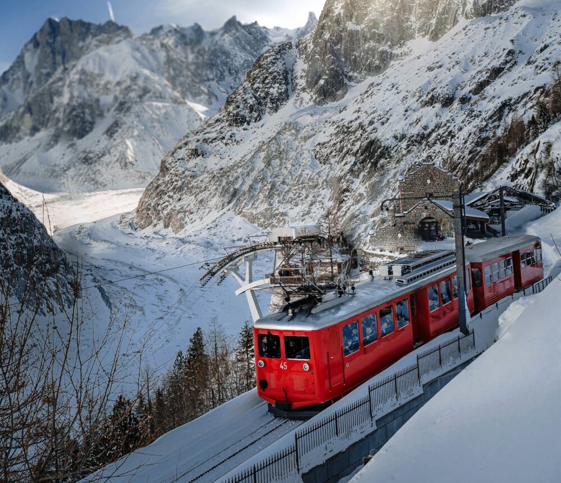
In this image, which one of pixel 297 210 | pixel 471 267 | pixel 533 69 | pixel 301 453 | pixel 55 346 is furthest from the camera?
pixel 297 210

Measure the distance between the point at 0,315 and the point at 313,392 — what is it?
7584 millimetres

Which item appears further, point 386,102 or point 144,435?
point 386,102

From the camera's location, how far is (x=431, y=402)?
9.34m

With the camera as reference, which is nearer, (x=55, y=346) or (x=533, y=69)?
(x=55, y=346)

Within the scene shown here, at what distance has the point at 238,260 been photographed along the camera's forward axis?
28242 millimetres

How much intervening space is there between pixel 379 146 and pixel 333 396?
62.3m

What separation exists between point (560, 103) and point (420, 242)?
27.8 metres

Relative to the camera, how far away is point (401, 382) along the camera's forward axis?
12306mm

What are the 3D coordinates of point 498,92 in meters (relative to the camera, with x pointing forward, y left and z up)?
(61.14, -29.74, 20.31)

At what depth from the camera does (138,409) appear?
401 inches

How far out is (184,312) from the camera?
4282 centimetres

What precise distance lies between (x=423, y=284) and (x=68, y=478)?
39.8 ft

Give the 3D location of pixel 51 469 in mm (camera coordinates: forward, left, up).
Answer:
(6806, 3490, -3481)

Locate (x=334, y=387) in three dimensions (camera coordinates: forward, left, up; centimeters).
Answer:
(1169, -141, -381)

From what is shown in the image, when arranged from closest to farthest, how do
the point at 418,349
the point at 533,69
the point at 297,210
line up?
the point at 418,349
the point at 533,69
the point at 297,210

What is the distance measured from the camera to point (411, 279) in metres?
15.0

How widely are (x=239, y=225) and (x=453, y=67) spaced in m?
43.5

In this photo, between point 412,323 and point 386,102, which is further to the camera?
point 386,102

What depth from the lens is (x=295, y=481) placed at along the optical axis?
9.30 m

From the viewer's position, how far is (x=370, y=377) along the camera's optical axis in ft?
42.7

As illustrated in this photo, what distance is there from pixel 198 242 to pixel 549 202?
4887 cm

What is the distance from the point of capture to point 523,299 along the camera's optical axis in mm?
15621
